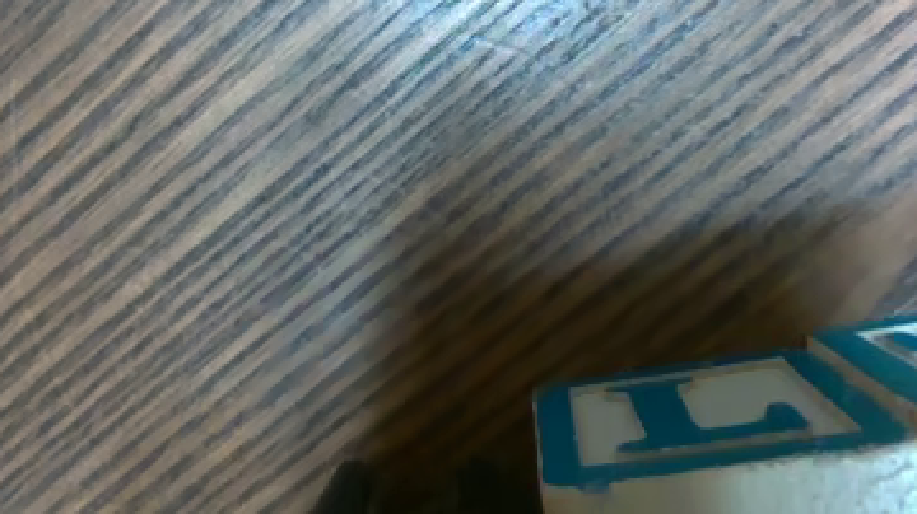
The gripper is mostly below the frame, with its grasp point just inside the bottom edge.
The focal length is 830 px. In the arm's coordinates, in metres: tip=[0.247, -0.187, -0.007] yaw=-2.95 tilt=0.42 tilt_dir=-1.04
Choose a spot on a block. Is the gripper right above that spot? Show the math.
Block: pixel (742, 510)
Spot straight below the gripper: (403, 493)
Gap right in the picture ≈ 0.032 m
Gap up in the picture ≈ 0.012 m, after correcting for the viewing angle (in raw pixels, the point is below the landing spot)
Picture right, in the arm's axes = (cos(yaw), sin(yaw)) = (cos(-2.95), sin(-2.95)) = (-0.982, -0.190)
Picture up, in the arm's axes = (-sin(yaw), cos(yaw)) = (0.190, -0.982)
Move = gap right · picture right + gap up · picture up = 0.032 · (-0.982, -0.190) + 0.012 · (0.190, -0.982) = (-0.029, -0.018) m
New position = tip + move = (0.247, -0.187) + (-0.029, -0.018) = (0.218, -0.205) m
Length of the move = √((-0.029)² + (-0.018)²) = 0.034 m
Lined up (within 0.02 m)? 0.034 ≥ 0.02, so no
